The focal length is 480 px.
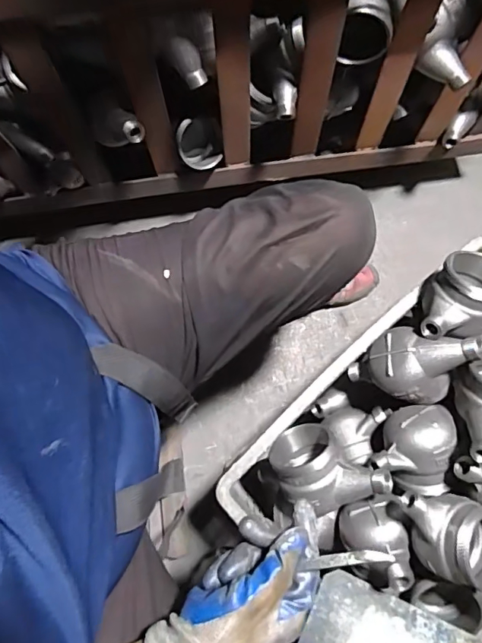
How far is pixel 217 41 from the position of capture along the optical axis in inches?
21.91

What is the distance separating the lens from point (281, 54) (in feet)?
1.928

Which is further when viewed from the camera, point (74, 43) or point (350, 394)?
point (350, 394)

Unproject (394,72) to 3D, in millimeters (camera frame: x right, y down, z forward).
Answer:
(196, -318, 608)

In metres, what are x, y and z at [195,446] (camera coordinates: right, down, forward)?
(-0.078, 0.217, 0.826)

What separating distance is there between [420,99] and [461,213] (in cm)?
30.0

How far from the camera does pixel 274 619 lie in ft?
1.166

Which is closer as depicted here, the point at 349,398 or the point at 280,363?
the point at 349,398

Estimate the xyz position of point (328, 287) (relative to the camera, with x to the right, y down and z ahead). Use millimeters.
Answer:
(84, -32, 455)

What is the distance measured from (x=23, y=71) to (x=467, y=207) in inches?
30.49

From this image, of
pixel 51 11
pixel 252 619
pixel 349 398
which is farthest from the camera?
pixel 349 398

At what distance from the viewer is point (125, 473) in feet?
1.224

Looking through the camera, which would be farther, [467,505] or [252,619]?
[467,505]

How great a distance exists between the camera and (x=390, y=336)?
0.568m

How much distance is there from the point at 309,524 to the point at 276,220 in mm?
265

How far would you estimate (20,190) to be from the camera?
0.748 metres

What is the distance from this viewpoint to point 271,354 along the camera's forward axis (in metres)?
0.859

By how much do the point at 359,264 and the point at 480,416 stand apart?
21.6 cm

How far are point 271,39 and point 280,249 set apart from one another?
31.5 cm

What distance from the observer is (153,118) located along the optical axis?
0.660 meters

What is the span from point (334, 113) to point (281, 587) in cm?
59.7

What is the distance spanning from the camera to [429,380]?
1.775 feet

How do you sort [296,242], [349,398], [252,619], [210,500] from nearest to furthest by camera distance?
[252,619], [296,242], [349,398], [210,500]
